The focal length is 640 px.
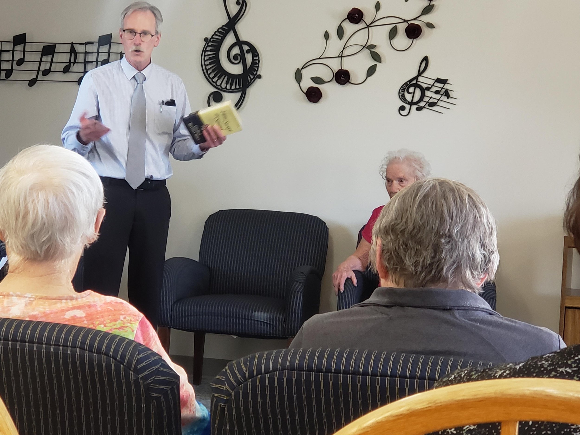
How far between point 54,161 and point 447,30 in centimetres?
257

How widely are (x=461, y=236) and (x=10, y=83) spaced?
3.54 m

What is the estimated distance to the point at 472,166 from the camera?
342 centimetres

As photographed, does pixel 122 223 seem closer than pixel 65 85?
Yes

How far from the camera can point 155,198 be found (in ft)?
9.39

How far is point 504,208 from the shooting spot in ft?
11.1

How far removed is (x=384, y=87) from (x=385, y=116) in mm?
161

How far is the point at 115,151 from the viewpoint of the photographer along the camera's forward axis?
2818 mm

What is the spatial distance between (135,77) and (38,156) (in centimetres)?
158

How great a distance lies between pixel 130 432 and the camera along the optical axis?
39.6 inches

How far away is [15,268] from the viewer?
134 centimetres

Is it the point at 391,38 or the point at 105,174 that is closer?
the point at 105,174

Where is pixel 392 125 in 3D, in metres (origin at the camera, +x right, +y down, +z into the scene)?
(0.57, -0.51, 3.52)

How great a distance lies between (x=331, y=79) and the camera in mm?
3580

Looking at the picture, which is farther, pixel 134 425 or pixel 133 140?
pixel 133 140

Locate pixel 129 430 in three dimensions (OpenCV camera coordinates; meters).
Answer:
(-0.25, 0.33, 1.00)

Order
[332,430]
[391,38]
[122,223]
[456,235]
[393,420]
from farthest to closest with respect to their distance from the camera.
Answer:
[391,38], [122,223], [456,235], [332,430], [393,420]

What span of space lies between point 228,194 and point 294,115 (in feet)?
1.98

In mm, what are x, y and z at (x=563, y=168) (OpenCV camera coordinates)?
(1423, -257, 3309)

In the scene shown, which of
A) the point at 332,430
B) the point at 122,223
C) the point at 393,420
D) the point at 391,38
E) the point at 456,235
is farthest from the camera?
the point at 391,38

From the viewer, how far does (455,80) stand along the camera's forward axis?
11.2ft

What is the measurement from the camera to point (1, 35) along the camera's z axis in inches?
157

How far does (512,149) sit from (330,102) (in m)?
1.02
